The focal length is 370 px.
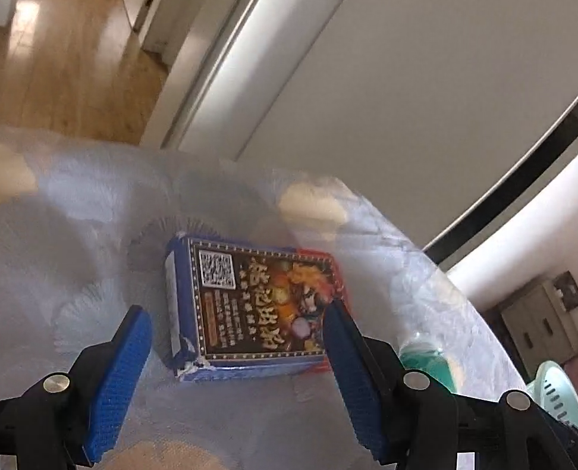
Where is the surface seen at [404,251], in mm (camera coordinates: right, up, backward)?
(91, -14, -278)

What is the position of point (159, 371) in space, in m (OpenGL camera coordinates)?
(-0.049, -0.054, -0.129)

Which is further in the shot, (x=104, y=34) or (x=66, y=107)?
(x=104, y=34)

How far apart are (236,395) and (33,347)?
0.084m

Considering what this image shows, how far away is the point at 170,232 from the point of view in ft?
0.544

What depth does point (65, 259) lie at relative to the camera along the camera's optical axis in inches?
5.01

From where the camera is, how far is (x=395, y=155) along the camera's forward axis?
633 millimetres

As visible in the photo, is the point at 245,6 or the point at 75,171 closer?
the point at 75,171

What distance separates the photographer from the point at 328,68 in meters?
0.769

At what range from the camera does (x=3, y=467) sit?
0.245 ft

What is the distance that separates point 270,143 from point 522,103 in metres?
0.637

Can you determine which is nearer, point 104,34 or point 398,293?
point 398,293

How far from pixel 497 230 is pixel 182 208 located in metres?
0.493

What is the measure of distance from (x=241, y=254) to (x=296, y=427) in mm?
84

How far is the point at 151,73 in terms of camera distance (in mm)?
1652

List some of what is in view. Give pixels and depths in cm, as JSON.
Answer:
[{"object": "card box", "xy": [254, 308], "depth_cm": 15.1}]

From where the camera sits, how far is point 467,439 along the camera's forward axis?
69mm

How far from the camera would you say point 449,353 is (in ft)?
0.820
